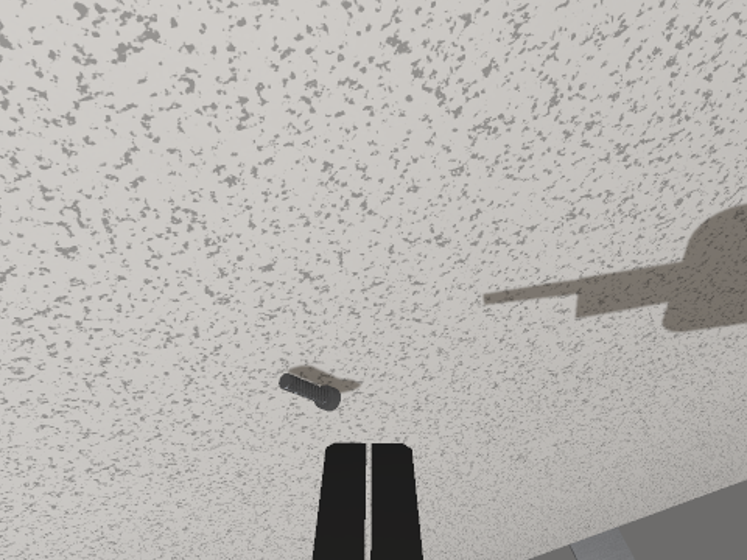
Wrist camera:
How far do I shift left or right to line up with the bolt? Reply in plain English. The side offset from the fingertips to the bolt works out to 14 mm left.
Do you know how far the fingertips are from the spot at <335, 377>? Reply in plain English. The spot at <335, 377> is located 50 mm from the end effector's fingertips.
